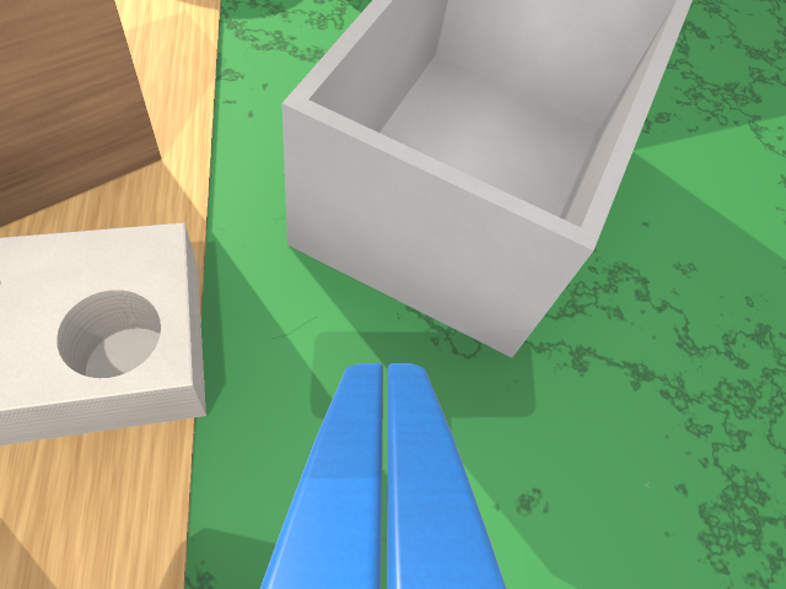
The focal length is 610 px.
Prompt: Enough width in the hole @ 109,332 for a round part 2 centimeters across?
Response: yes

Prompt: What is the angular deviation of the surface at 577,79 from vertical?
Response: 0°

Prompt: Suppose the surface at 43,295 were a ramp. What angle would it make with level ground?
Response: 0°

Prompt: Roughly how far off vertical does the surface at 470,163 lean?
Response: 90°

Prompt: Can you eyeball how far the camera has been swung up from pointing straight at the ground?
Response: 30°

